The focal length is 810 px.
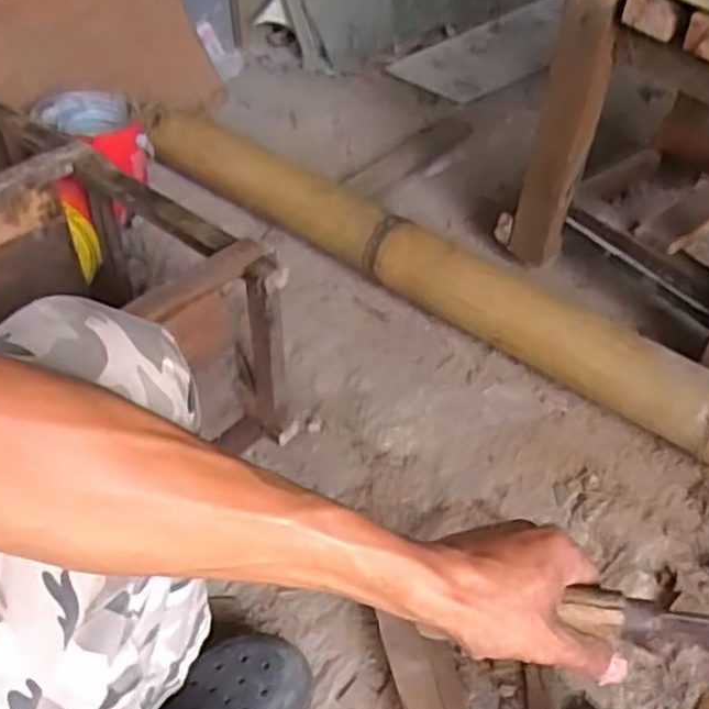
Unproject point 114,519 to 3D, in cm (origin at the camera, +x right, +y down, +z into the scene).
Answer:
(-10.1, 7.1, 34.1)

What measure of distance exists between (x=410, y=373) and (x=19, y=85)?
73.3cm

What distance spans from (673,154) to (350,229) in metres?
0.563

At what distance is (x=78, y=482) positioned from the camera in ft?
1.090

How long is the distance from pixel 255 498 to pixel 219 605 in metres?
0.519

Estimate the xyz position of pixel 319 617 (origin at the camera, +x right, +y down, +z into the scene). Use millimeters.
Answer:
(-36, 271, 815)

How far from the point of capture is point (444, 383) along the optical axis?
1.030 meters

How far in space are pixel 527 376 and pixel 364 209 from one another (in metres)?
0.327

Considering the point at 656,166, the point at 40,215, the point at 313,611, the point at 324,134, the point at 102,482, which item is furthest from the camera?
the point at 324,134

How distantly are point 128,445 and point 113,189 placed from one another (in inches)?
25.57

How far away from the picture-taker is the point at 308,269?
3.901 feet

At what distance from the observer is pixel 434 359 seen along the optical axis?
1.060 m

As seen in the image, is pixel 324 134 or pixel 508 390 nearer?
pixel 508 390

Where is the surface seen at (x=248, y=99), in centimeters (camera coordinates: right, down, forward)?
(-19.2, -46.0, 153.1)

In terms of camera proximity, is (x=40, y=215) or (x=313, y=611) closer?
(x=313, y=611)

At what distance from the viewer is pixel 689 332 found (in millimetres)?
1118

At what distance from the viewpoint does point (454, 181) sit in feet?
4.537

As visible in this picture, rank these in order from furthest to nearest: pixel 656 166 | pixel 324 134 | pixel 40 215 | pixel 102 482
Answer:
pixel 324 134 → pixel 656 166 → pixel 40 215 → pixel 102 482

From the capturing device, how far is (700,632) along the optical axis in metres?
0.440

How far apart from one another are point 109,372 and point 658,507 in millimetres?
681

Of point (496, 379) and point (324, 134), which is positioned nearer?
point (496, 379)

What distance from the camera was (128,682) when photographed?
0.508m

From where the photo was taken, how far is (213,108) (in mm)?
1555
